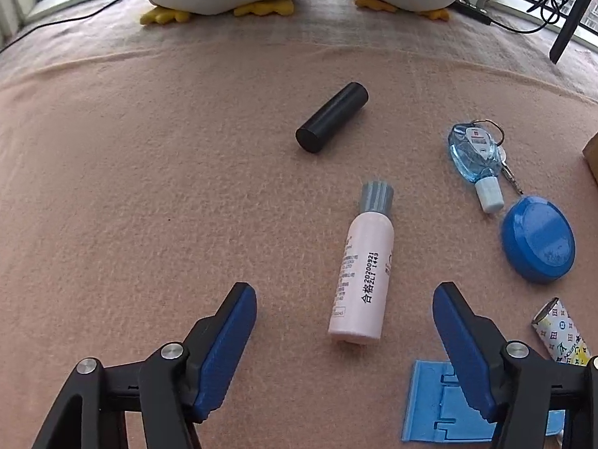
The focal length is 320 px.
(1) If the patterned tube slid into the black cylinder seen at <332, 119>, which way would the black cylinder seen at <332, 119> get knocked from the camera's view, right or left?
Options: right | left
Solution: left
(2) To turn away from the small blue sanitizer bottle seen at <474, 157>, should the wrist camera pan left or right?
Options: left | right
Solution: left
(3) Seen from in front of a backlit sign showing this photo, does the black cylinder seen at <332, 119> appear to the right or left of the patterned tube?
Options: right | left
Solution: left
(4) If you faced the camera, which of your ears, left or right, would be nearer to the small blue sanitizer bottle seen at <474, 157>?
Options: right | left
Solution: left
